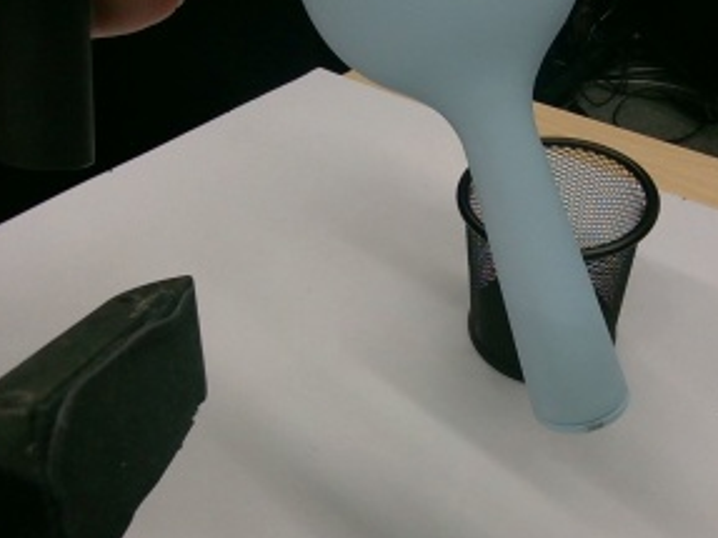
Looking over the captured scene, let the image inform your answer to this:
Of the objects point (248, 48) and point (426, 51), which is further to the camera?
point (248, 48)

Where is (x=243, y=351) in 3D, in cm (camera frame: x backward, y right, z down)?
(-32.8, -6.6, 4.8)

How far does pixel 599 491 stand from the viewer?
236mm

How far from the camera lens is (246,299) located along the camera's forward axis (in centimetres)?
36.0

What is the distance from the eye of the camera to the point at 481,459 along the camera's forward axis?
0.257m

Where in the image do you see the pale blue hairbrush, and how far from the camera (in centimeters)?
[514,196], 13.6 centimeters

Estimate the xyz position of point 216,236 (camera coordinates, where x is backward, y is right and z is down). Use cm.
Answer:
(-41.1, -10.3, -2.4)

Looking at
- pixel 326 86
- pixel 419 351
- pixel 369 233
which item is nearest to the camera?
pixel 419 351

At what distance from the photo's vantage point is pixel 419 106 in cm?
51.4

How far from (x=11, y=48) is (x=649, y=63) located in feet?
6.964

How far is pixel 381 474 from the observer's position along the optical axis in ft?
0.852

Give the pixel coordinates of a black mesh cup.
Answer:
[589, 228]

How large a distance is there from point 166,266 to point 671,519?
1.103ft

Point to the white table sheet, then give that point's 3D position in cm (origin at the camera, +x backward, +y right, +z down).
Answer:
[301,286], at (-36.0, -3.6, 1.1)

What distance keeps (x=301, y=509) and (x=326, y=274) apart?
0.154 meters

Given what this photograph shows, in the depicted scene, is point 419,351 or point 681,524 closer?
point 681,524

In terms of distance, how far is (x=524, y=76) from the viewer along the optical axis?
0.433 ft

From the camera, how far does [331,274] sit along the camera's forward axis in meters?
0.365

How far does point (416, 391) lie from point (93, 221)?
0.980ft

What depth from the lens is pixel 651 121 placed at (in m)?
1.589
